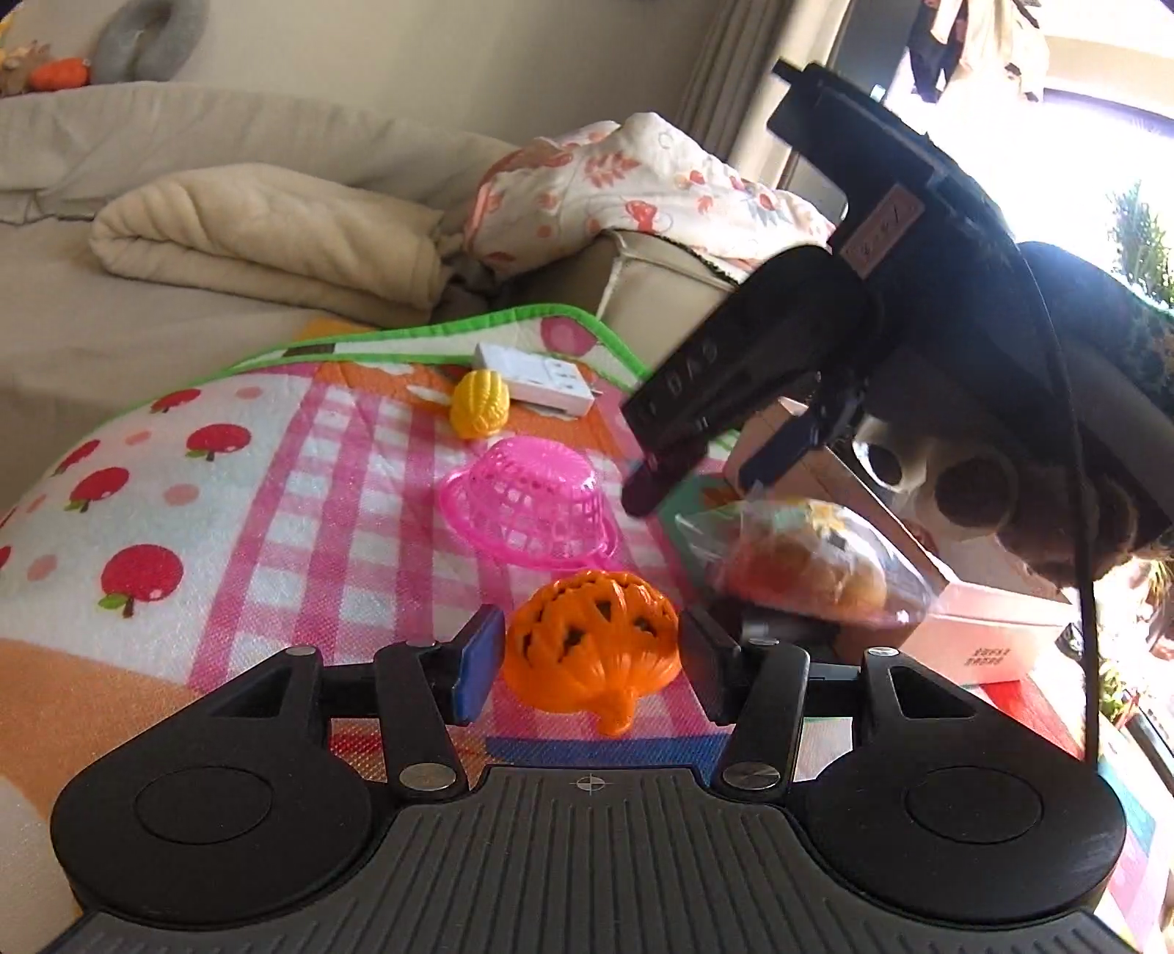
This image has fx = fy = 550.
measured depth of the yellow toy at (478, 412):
269 millimetres.
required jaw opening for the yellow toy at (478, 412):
31 millimetres.
